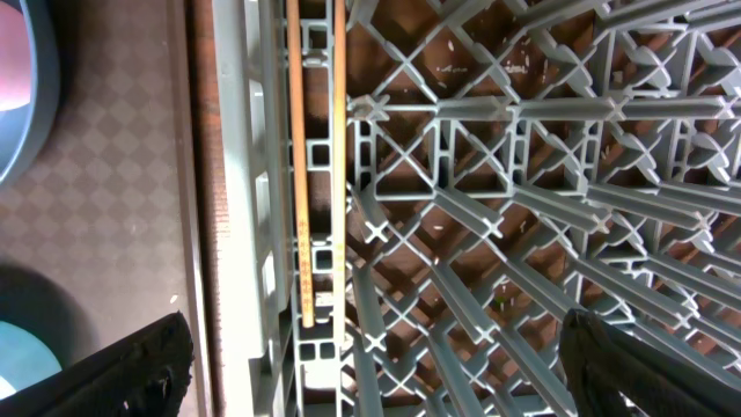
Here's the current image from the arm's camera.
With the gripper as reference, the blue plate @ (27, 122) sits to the left.
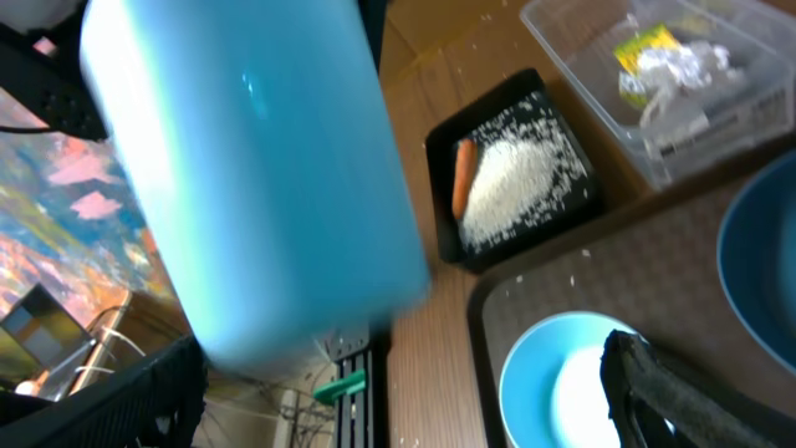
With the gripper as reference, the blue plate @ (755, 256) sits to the right.
